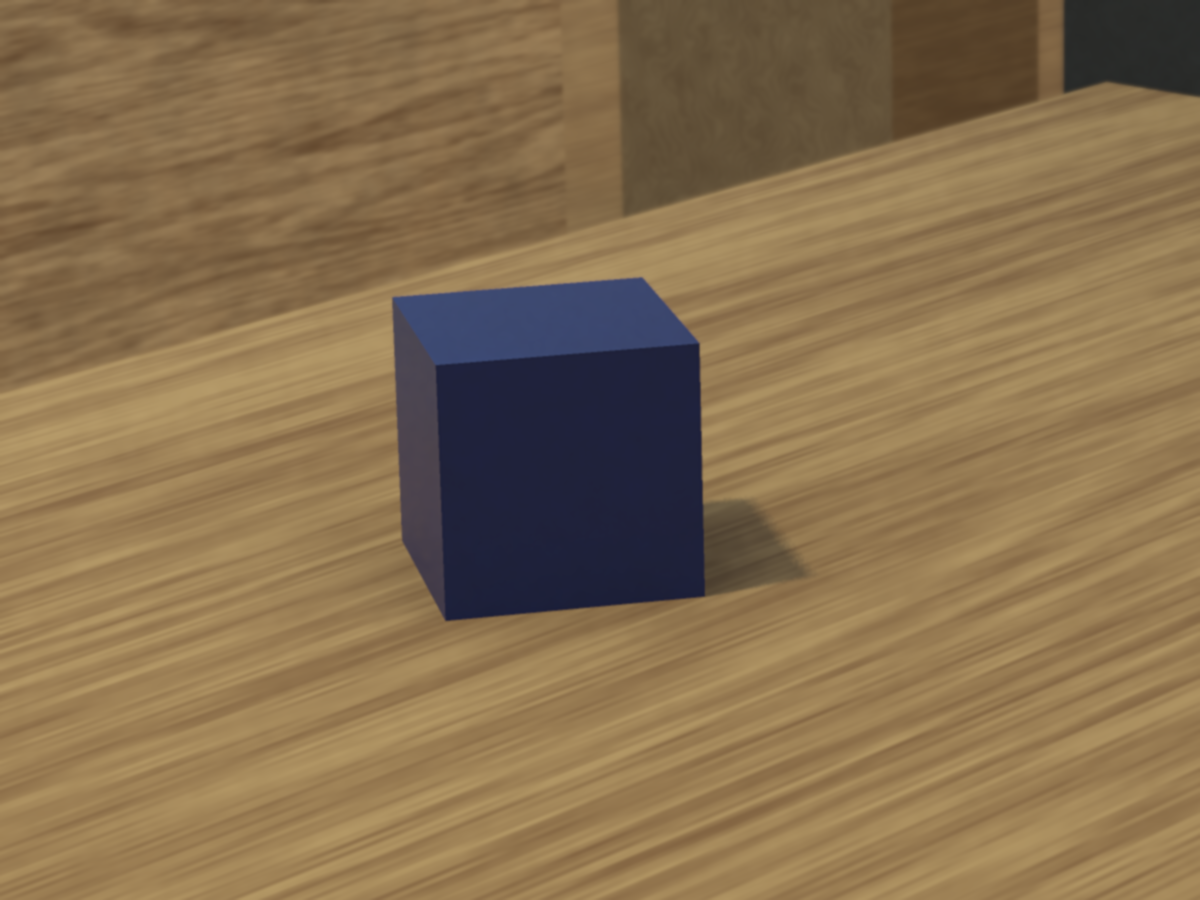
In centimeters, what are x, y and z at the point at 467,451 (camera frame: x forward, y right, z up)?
(62.7, -1.9, 0.0)

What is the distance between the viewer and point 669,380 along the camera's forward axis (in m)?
0.63

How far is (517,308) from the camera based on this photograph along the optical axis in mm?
650

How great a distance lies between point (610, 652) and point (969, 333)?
0.17 metres

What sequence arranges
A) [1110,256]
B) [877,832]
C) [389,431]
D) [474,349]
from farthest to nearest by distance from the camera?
1. [1110,256]
2. [389,431]
3. [474,349]
4. [877,832]

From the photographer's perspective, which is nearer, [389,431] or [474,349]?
[474,349]

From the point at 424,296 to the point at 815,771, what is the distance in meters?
0.12

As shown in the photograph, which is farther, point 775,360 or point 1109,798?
point 775,360

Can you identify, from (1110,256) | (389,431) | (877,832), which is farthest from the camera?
(1110,256)

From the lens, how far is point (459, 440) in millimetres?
626

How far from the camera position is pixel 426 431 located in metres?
0.64

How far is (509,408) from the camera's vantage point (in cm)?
62.6

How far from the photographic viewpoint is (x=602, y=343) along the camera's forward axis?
63.0cm

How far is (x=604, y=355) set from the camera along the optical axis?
627mm

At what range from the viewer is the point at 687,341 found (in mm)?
630

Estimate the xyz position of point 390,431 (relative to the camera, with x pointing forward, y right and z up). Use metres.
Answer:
(0.724, -0.034, 0.003)

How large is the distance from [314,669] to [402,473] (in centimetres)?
5.5

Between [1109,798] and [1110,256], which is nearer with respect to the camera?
[1109,798]

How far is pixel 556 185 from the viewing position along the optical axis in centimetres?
194.1

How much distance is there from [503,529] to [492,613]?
1.3cm

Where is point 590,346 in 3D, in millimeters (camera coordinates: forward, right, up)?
(629, -1, 15)

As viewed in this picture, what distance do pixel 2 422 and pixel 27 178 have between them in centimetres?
100.4

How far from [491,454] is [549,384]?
0.51 inches
